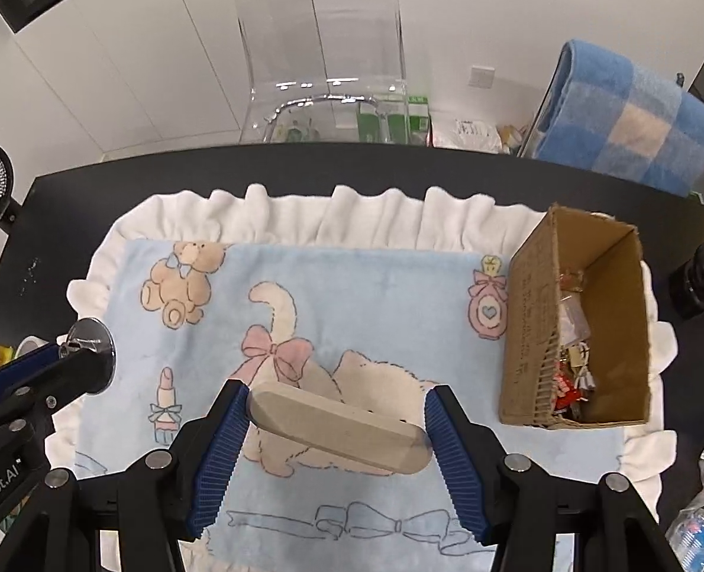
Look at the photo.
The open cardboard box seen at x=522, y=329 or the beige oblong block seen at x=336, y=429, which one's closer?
the beige oblong block

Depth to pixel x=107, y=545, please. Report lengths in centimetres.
31.2 centimetres

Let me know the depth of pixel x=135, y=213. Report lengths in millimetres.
520 millimetres

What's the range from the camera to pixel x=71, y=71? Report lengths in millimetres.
948 millimetres

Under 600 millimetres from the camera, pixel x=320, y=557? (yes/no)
yes

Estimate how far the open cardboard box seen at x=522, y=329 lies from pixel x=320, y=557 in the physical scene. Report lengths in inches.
13.2 inches

